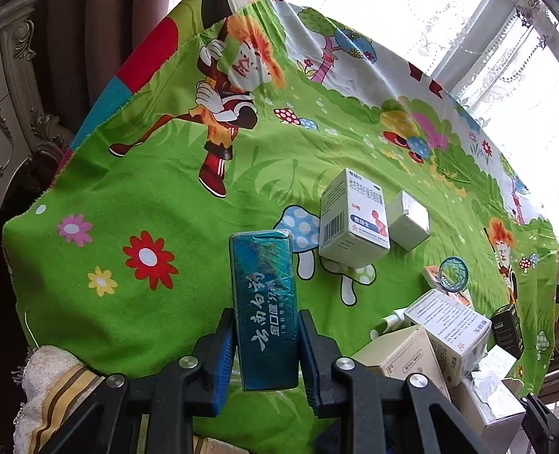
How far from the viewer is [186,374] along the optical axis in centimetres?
6.5

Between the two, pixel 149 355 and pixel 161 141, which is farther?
pixel 161 141

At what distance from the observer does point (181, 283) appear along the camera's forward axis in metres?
0.14

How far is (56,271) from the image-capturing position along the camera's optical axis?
0.304 feet

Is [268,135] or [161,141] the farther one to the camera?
[268,135]

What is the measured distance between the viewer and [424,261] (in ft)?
0.81

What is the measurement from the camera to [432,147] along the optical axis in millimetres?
409

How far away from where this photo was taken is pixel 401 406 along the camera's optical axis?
0.06 m

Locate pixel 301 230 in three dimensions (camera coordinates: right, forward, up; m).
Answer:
(0.018, 0.201, -0.002)

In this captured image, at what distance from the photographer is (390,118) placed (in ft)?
1.28

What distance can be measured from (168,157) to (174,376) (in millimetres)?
143

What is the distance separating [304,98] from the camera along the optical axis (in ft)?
1.07

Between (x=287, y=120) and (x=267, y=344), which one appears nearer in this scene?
(x=267, y=344)

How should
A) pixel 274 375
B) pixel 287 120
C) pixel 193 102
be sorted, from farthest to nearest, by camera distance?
pixel 287 120 → pixel 193 102 → pixel 274 375

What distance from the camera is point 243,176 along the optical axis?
0.685 ft

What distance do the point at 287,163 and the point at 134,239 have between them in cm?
16.7

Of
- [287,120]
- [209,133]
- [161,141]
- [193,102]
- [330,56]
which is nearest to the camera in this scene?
[161,141]

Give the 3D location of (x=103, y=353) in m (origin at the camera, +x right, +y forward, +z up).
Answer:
(-0.092, 0.093, -0.064)

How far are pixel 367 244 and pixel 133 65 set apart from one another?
0.741 feet

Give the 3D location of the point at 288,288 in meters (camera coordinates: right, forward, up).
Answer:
(0.004, 0.101, -0.025)

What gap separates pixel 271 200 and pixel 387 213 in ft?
0.42

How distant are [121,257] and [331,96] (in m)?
0.37
